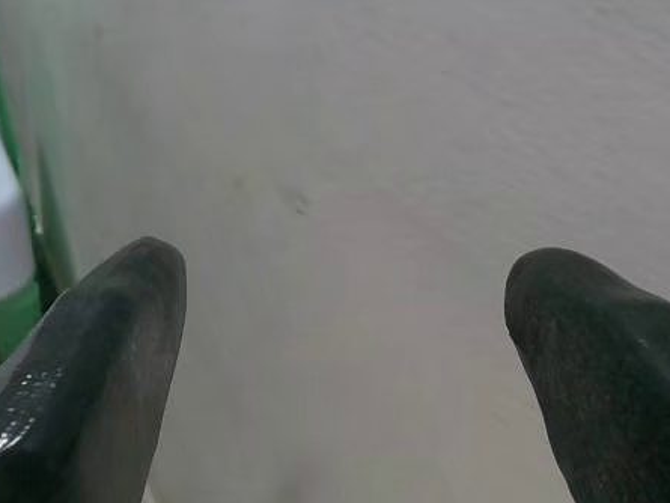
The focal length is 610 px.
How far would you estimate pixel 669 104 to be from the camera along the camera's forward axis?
15.7 cm

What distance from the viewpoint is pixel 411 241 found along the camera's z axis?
9.75 inches

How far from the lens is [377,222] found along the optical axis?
0.867 feet

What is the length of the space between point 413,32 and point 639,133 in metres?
0.092

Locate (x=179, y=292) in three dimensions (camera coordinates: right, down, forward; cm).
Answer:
(-2.4, 0.7, 9.5)

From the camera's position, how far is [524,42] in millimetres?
186

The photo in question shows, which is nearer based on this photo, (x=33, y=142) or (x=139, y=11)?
(x=139, y=11)

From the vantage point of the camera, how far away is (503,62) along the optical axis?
0.634 ft

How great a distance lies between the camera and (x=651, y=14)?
0.156m

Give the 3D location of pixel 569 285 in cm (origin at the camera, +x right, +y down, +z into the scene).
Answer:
(3.3, 0.5, 8.7)

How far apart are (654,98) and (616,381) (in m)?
0.114

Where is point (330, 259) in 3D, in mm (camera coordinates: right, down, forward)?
(-2, 4, 303)

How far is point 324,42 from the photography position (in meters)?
0.268

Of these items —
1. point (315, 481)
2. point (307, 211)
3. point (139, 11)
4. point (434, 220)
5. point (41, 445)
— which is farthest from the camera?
point (139, 11)

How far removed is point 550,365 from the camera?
8.9cm

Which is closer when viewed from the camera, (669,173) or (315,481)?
(669,173)

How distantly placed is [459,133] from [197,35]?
9.03 inches

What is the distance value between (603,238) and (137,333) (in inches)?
5.86

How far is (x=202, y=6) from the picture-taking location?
0.362 metres

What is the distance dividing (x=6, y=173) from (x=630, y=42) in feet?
0.748

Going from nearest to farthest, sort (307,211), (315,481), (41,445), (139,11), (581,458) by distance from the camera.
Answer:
1. (41,445)
2. (581,458)
3. (307,211)
4. (315,481)
5. (139,11)

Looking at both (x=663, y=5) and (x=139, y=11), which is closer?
(x=663, y=5)
